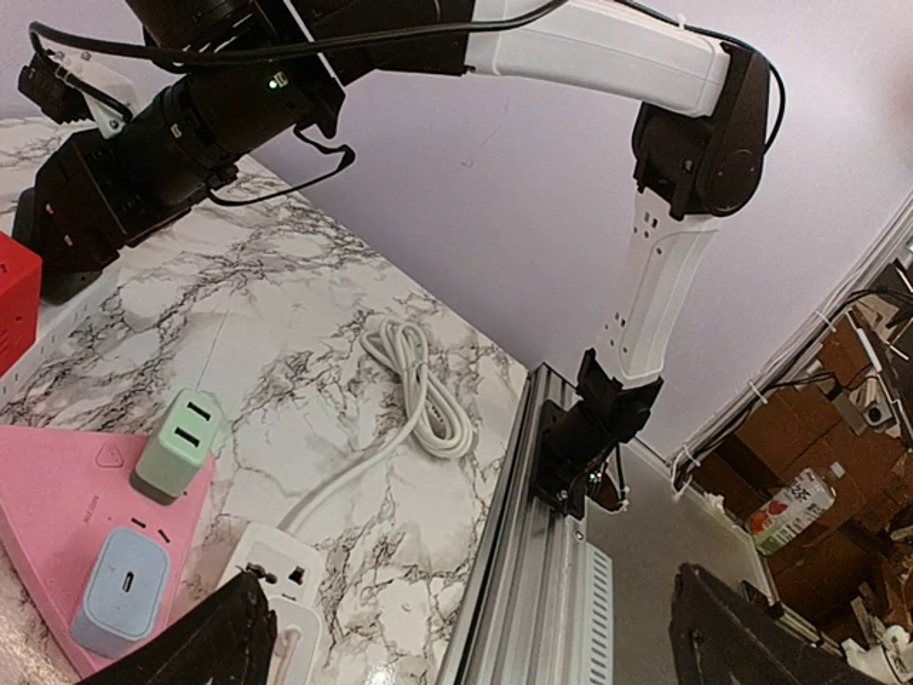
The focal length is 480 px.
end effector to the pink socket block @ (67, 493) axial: 5.7cm
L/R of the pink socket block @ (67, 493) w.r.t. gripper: left
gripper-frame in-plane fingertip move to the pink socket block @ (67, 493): left: 18.1cm, down: 3.8cm
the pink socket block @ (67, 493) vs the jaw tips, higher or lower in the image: higher
